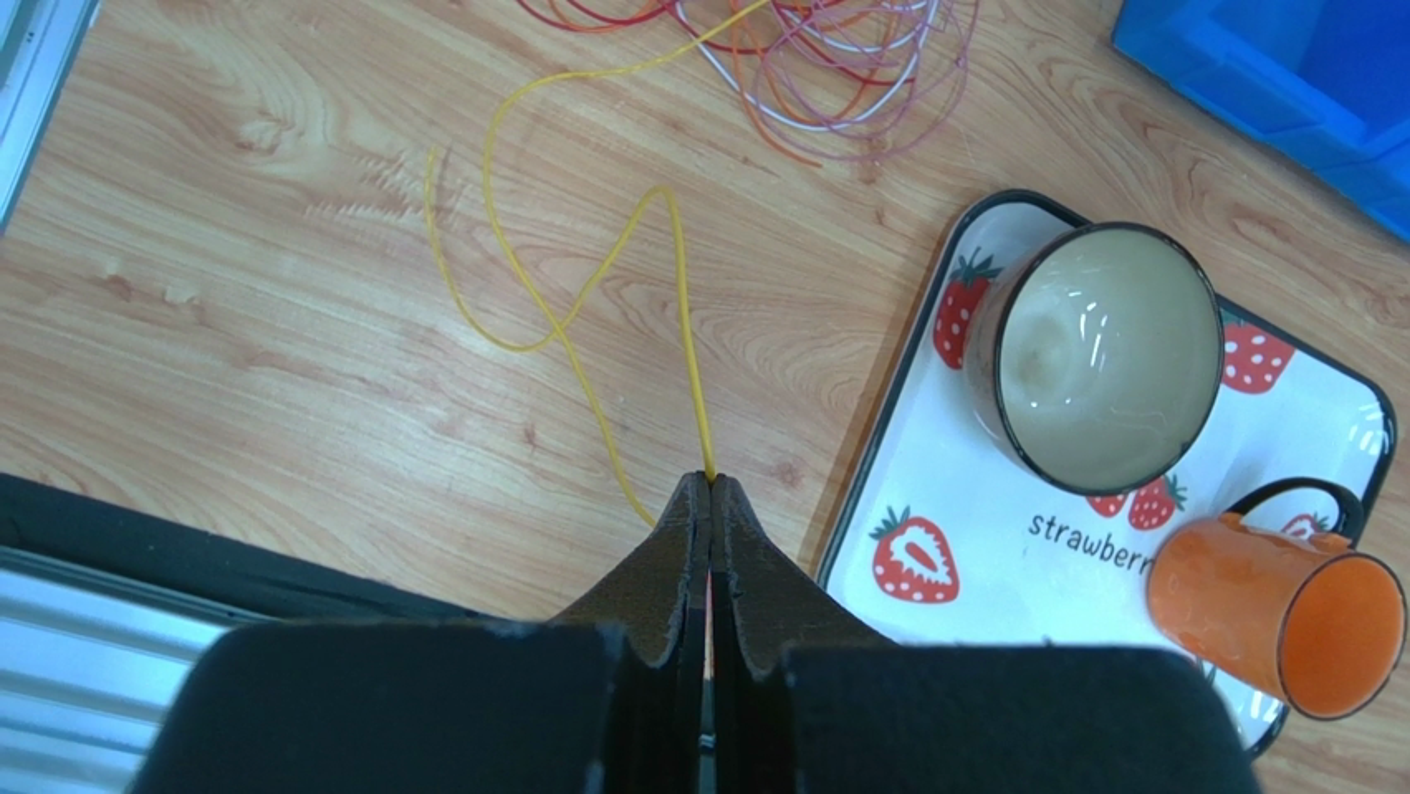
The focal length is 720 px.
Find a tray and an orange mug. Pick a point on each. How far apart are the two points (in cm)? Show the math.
Tray: at (1040, 583), depth ≈ 41.7 cm
Orange mug: at (1280, 604), depth ≈ 35.8 cm
Difference across the image ≈ 9.6 cm
Depth difference = 41.7 − 35.8 = 5.9 cm
Total distance = √(difference across the image² + depth difference²) = √(9.6² + 5.9²) = 11.3 cm
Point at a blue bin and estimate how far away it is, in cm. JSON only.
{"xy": [1294, 103], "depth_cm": 36.2}
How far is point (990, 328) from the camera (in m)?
0.324
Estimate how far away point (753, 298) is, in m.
0.358
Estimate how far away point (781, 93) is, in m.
0.349
